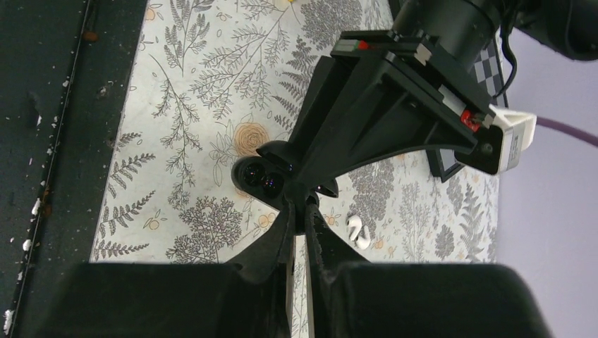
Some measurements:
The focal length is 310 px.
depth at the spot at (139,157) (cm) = 24.3
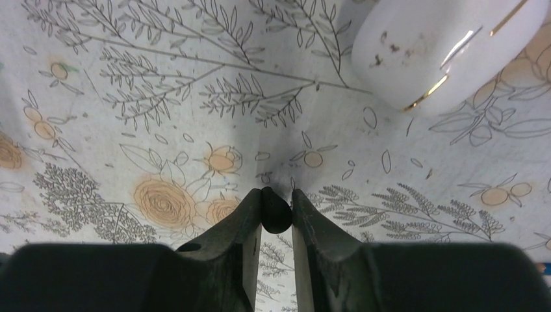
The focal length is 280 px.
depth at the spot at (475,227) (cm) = 14.6
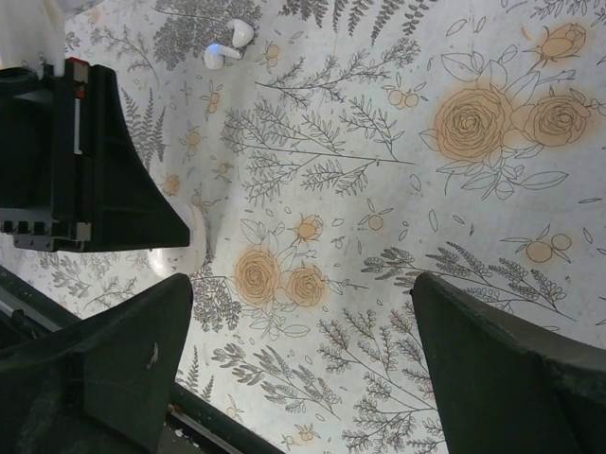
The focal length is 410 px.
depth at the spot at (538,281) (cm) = 20.5
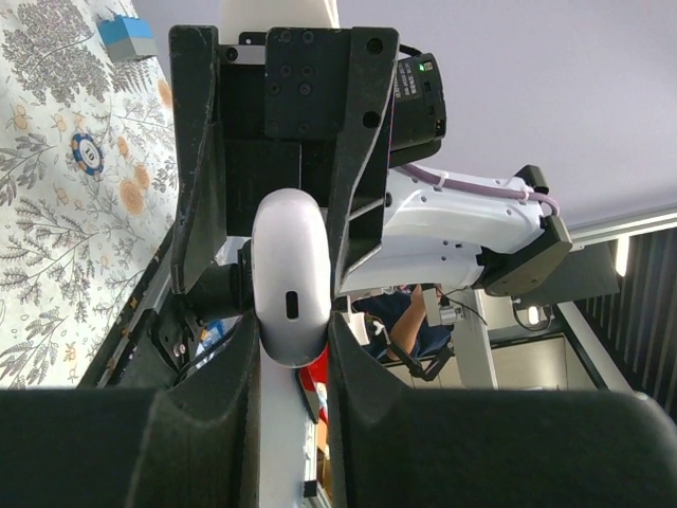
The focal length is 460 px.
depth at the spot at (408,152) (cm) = 32.9
